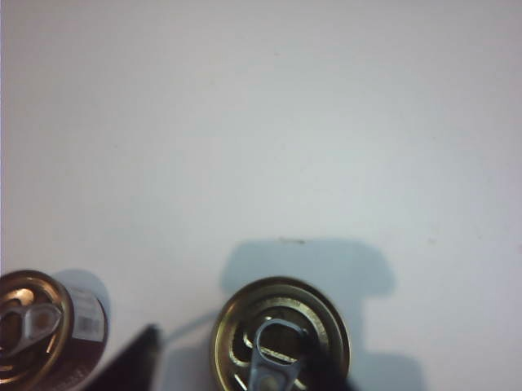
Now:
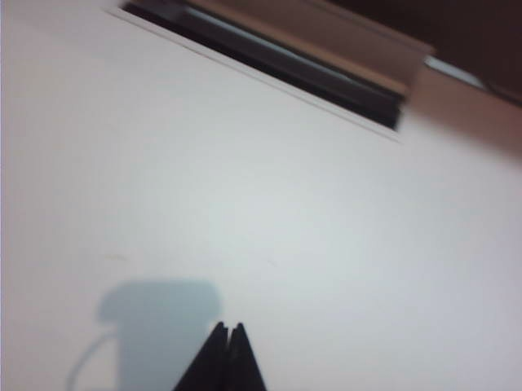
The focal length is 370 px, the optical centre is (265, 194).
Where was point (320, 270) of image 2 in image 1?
out of view
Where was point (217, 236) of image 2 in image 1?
[435, 203]
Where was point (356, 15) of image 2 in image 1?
out of view
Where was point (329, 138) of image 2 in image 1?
out of view
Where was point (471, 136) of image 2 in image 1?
out of view
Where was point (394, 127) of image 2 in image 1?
out of view
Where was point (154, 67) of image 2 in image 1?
out of view
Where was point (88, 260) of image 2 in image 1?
[240, 231]
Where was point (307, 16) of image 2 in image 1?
out of view
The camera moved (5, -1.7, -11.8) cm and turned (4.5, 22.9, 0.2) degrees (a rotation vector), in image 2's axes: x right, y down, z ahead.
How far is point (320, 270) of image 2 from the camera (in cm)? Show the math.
Same point in image 1: out of view, so can't triangulate
Depth by eye: about 33.3 cm
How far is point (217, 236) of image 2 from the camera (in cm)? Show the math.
Same point in image 1: (435, 203)
Lens distortion: small
Without the rotation = (435, 203) rotated by (-4.5, -22.9, -0.2) degrees = (277, 230)
Shift in x = 277 - 217 = 60 px
Pixels from centre = 277 - 265 = 12 px
Depth = (focal length * move right - pixels from centre * move ahead) / shift = (370 * 5 - 12 * (-11.8)) / 60 = (1850 - (-141.6)) / 60 = 1991.6 / 60 = 33.2 cm
